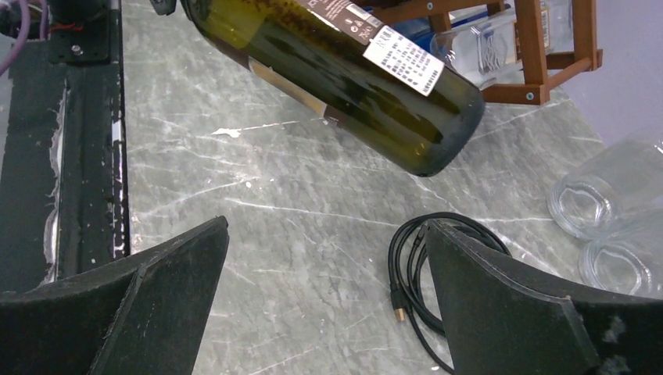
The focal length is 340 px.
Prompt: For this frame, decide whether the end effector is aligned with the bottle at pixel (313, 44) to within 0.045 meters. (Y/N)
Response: Y

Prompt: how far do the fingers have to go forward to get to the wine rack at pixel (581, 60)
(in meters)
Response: Around 0.274 meters

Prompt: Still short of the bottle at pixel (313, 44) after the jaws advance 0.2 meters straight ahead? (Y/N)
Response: N

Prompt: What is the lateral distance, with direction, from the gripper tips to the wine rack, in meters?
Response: 0.281 meters right

